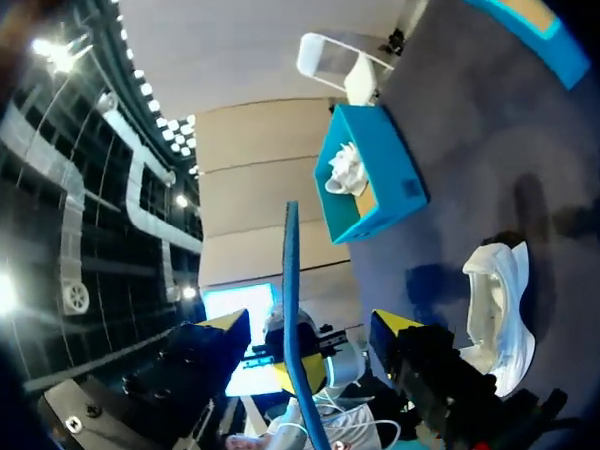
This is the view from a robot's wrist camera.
Seen from the camera, which is farther off, the spot at column 458, row 129 or the spot at column 332, row 67?
Answer:
The spot at column 332, row 67
Seen from the camera, which is farther off, the spot at column 289, row 152 or the spot at column 375, row 229?
Answer:
The spot at column 289, row 152
Seen from the camera, which is farther off, the spot at column 395, row 183 or the spot at column 234, row 230?
Answer:
The spot at column 234, row 230
From this vantage point, how far off is the spot at column 205, row 300?
Answer:
1.69 m
I'd like to know the distance between the spot at column 375, row 229 and the spot at column 234, row 230.
Answer:
1.97 m
